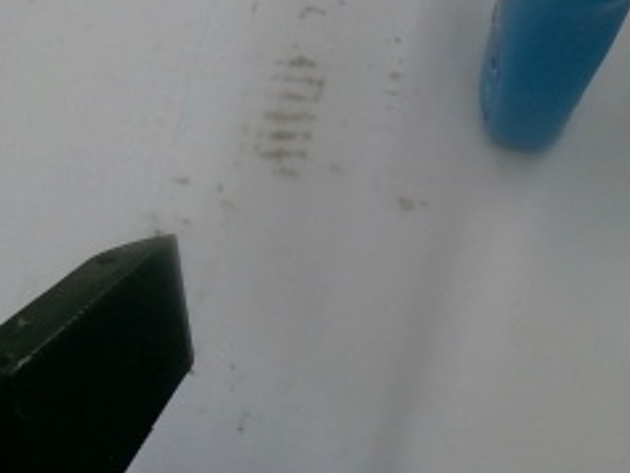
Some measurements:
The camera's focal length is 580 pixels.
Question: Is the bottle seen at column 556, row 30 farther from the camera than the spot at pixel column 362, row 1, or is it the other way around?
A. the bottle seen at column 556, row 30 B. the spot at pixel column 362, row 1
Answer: B. the spot at pixel column 362, row 1

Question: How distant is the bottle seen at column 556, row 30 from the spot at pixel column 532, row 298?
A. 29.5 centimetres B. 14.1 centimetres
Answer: B. 14.1 centimetres

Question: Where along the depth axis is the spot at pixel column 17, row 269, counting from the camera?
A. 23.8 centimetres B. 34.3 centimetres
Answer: B. 34.3 centimetres

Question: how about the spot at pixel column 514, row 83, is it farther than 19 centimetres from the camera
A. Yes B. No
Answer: A. Yes

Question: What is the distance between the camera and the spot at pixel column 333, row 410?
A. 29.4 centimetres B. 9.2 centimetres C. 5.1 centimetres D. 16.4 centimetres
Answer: A. 29.4 centimetres

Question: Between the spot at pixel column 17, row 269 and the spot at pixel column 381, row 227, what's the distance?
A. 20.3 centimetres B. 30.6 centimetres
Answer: A. 20.3 centimetres

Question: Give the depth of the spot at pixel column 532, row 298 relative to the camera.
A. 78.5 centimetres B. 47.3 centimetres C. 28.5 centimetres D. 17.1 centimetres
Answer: C. 28.5 centimetres

